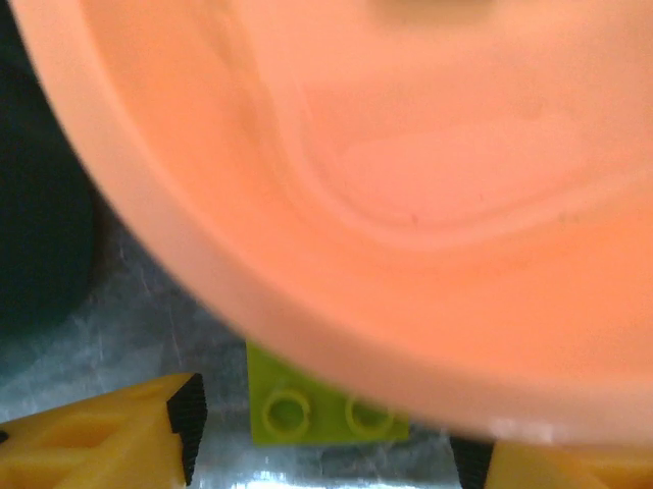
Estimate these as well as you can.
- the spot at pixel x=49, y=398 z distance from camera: 10 cm
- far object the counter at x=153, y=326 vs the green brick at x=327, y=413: the counter
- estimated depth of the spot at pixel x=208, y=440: 10 cm
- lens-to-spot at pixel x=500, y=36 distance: 9 cm
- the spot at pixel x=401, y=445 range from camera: 10 cm
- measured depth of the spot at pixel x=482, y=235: 9 cm
